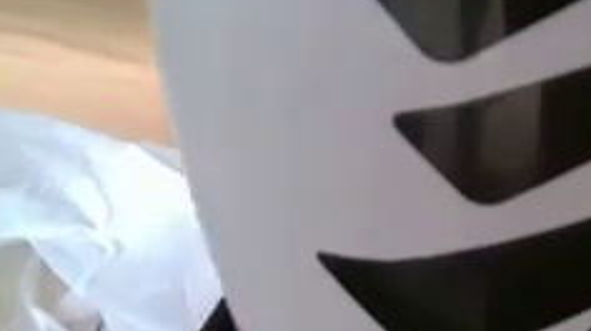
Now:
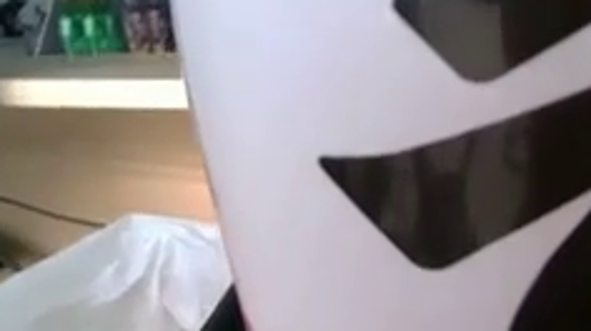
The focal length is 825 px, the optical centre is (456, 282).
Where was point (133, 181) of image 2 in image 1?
out of view
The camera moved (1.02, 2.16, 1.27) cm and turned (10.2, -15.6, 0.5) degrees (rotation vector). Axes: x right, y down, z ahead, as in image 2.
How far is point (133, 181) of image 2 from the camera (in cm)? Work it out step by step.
In image 1: out of view, so can't triangulate
Estimated depth ≈ 66.8 cm
